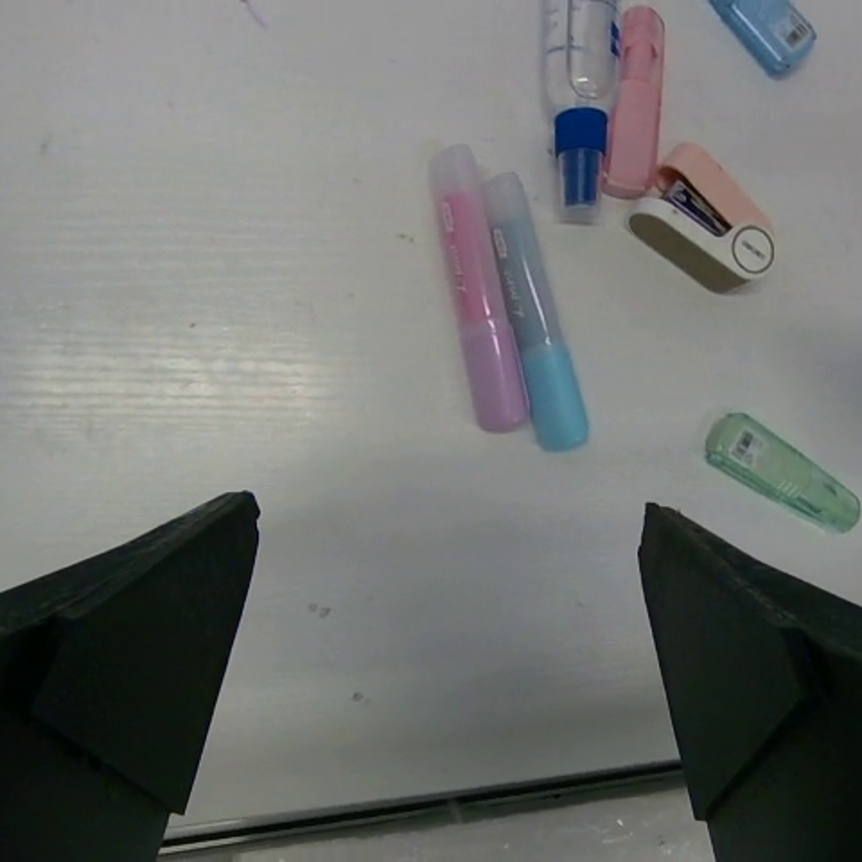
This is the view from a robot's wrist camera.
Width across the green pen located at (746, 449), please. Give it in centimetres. Around 2.5 cm across.
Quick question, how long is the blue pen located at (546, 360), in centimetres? Approximately 11.6 cm.
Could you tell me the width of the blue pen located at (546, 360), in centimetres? I'd say 1.9 cm.
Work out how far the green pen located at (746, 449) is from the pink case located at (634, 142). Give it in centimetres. Around 14.6 cm, point to point.
